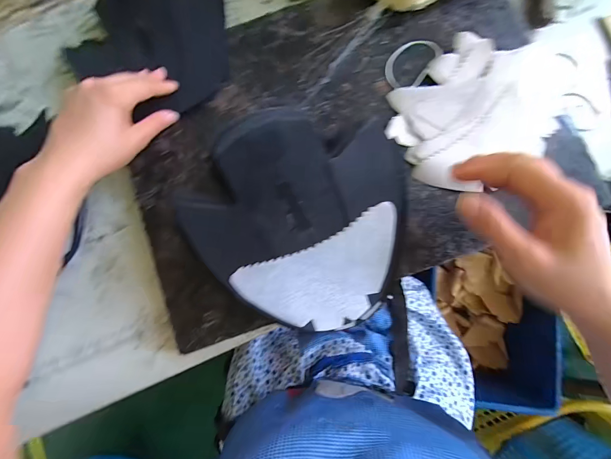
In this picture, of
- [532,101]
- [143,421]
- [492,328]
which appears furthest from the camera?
[143,421]

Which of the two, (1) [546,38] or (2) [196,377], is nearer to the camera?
(1) [546,38]

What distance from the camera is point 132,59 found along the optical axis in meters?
0.35

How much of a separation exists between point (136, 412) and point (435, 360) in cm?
128.6

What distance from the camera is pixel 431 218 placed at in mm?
322

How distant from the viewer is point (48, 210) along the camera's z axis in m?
0.24

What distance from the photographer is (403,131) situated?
0.33 metres

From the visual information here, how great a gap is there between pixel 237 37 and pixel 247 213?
0.790 ft

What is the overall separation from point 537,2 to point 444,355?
47.2 cm

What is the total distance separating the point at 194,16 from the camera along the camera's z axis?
0.35 metres

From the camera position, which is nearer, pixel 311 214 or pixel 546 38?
pixel 311 214

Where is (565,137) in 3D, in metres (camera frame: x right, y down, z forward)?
(0.286, -0.101, 0.320)

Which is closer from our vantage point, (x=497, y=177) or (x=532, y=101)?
(x=497, y=177)

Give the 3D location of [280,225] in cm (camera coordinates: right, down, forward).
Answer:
(-2.2, -0.3, 25.7)

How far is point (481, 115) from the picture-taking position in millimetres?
319

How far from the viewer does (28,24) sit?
39.4 centimetres

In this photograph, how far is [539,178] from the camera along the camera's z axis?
204 millimetres

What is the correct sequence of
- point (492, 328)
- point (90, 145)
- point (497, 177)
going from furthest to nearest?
point (492, 328) > point (90, 145) > point (497, 177)

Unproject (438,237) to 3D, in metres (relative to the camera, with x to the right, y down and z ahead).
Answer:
(0.147, 0.009, 0.320)

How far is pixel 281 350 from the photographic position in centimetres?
40.8

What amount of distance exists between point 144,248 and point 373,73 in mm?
338

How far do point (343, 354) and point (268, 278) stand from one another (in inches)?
7.66

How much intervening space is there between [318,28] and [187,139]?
0.21m
